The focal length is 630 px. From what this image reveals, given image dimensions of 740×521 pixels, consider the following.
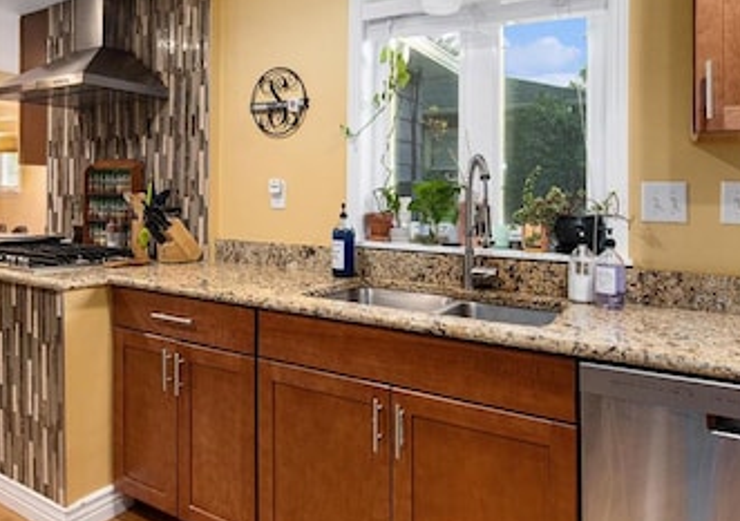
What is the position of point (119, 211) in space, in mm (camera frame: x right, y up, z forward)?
(-1257, 246, 2974)

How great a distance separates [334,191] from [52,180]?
1.76m

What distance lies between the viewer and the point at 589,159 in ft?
7.05

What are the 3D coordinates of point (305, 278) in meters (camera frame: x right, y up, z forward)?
(-0.27, -0.07, 2.44)

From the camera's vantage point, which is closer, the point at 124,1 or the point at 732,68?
the point at 732,68

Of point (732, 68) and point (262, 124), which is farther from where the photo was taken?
point (262, 124)

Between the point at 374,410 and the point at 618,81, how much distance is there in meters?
1.25

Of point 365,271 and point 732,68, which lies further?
point 365,271

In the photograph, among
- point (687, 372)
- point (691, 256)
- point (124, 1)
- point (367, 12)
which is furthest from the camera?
point (124, 1)

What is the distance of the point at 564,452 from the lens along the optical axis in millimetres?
1522

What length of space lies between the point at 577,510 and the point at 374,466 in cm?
51

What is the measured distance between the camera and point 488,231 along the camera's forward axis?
230 cm

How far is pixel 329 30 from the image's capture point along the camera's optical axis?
2.52 metres

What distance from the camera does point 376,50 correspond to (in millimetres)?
2478

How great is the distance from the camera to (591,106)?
7.05 feet

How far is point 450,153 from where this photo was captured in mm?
2388

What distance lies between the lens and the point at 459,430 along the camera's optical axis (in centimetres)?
164

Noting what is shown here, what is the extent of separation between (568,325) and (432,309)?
1.97ft

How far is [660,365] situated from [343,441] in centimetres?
83

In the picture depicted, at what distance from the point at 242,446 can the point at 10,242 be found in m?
1.58

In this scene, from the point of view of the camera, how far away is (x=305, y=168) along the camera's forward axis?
8.56 ft

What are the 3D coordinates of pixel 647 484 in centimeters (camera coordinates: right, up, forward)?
(56, -46, 146)

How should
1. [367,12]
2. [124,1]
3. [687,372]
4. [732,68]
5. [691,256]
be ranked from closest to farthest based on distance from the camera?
[687,372] → [732,68] → [691,256] → [367,12] → [124,1]
